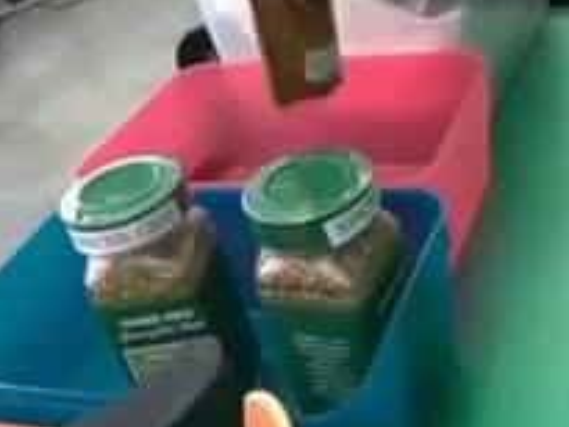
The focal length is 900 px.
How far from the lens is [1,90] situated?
3583mm

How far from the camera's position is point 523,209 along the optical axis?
443 mm

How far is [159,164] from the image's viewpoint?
34.0 cm

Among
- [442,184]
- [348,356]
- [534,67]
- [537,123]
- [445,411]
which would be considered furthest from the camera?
[534,67]

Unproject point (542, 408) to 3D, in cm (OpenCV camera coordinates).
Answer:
(10.0, 7.5, 33.5)

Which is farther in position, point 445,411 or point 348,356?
point 445,411

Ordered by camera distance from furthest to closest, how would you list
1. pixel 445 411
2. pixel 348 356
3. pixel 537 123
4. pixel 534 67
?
pixel 534 67 > pixel 537 123 > pixel 445 411 > pixel 348 356

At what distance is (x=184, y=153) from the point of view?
520 millimetres

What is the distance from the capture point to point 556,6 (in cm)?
63.5

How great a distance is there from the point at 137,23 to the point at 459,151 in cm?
354.7

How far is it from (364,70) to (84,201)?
20.2 centimetres

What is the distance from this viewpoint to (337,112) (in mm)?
505

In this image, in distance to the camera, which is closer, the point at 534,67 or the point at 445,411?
the point at 445,411

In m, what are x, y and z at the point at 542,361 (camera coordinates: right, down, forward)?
(0.105, 0.060, 0.354)

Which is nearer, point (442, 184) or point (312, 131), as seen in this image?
point (442, 184)

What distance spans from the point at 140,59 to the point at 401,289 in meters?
3.25

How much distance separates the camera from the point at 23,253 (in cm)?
40.4

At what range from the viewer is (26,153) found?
9.921 feet

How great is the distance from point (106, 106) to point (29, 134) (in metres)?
0.27

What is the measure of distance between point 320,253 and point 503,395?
0.347 feet

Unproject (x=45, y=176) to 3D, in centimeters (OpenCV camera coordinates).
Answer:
(-70.9, -11.2, 284.1)

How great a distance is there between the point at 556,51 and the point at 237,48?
211 millimetres

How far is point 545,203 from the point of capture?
1.450 feet
